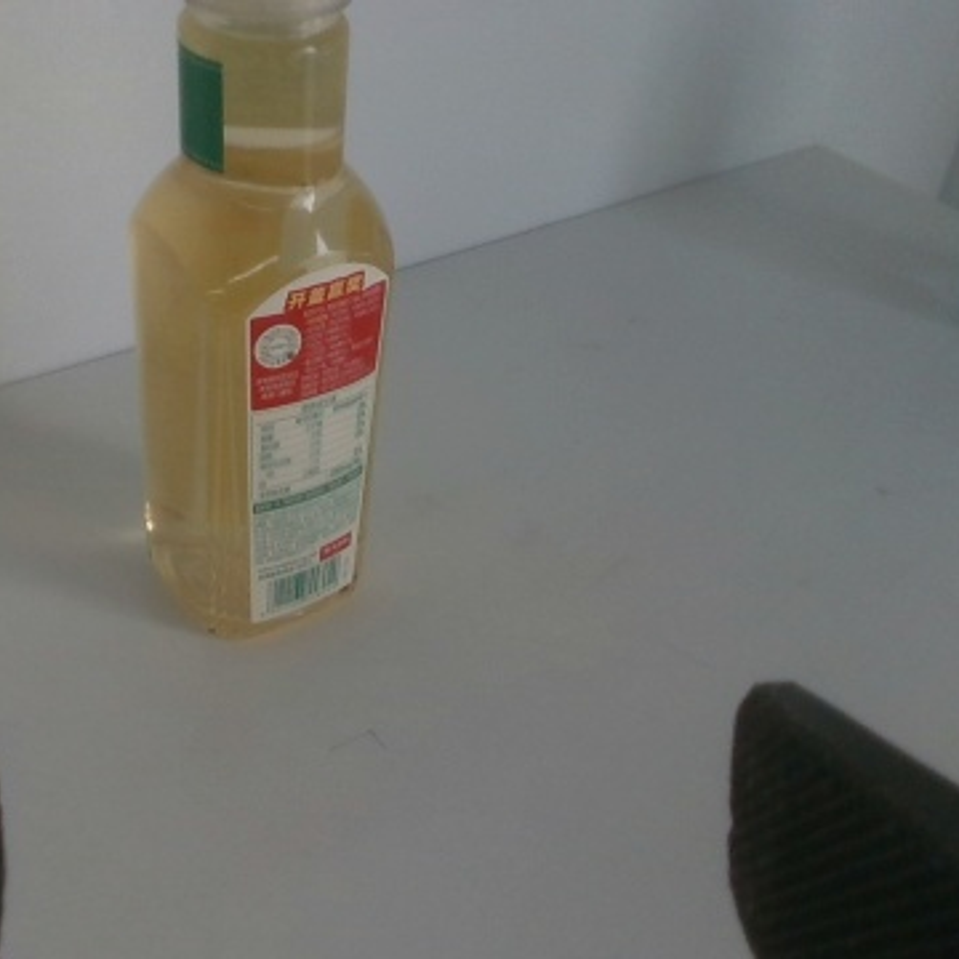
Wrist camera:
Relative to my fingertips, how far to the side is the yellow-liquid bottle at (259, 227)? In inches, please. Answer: Left 0.9in
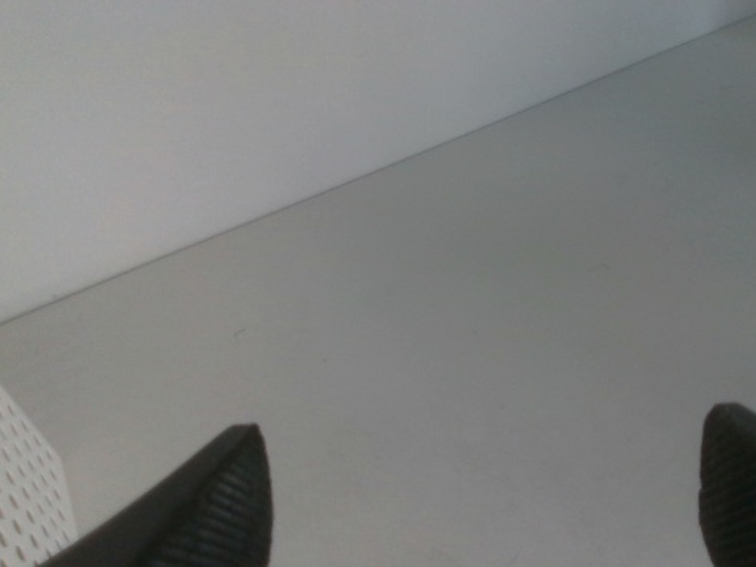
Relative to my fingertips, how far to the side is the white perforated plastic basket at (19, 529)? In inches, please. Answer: Left 9.1in
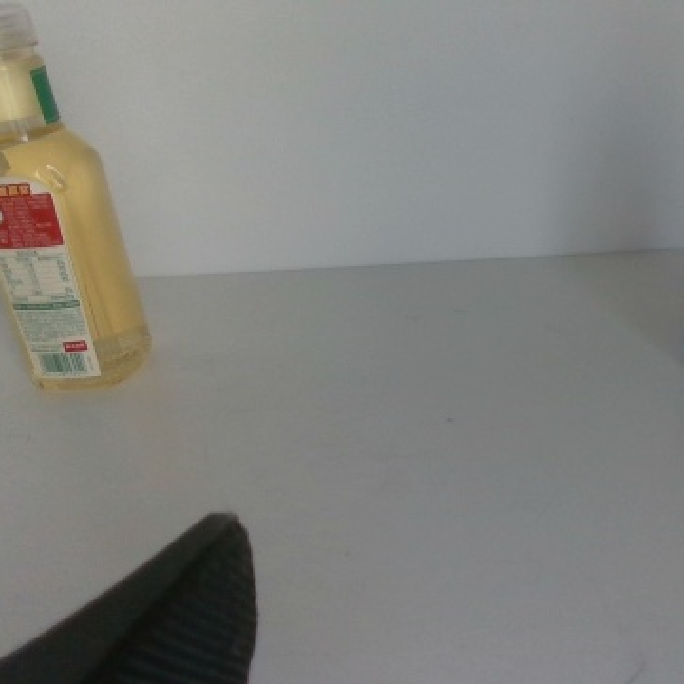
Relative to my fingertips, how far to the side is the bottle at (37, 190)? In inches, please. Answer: Left 9.1in
